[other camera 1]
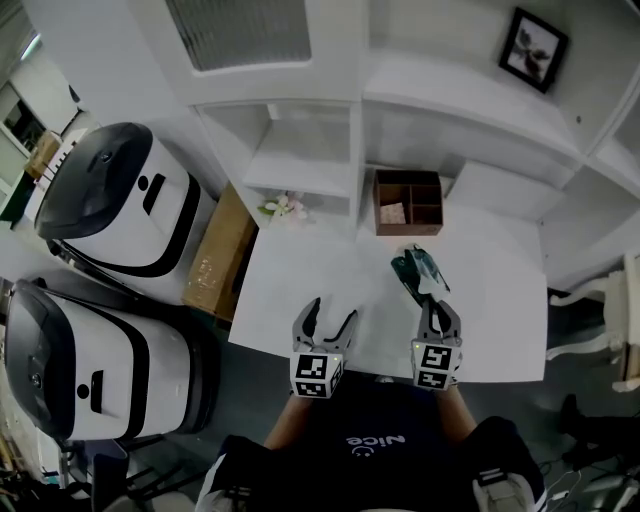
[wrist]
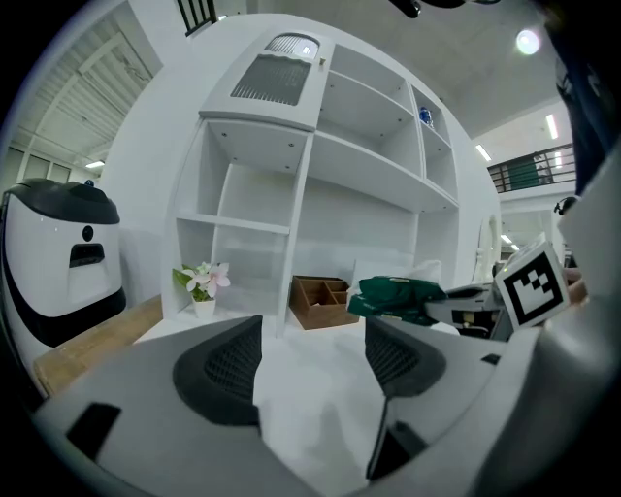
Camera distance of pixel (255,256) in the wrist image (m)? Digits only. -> 0.575
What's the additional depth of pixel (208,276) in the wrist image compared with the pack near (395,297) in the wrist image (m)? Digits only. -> 0.046
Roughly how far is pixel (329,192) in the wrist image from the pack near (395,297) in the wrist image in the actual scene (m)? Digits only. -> 0.510
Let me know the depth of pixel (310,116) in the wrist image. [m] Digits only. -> 0.286
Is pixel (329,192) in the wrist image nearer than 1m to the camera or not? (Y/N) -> Y.
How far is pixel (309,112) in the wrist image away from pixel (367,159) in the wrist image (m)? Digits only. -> 0.205
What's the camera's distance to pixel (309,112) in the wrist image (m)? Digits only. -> 0.285
